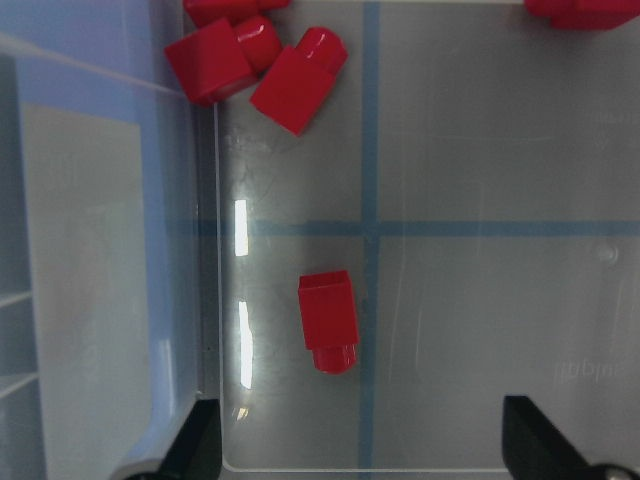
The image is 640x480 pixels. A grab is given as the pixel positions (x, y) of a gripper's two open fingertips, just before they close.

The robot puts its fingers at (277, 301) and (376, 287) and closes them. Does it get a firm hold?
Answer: Yes

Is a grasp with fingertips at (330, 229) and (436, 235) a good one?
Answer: No

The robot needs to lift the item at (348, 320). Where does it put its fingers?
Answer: [[288, 322], [371, 309]]

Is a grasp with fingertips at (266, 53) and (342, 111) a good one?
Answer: No

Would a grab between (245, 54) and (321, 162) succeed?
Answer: No

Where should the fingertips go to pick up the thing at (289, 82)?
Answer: [[294, 154], [311, 16]]

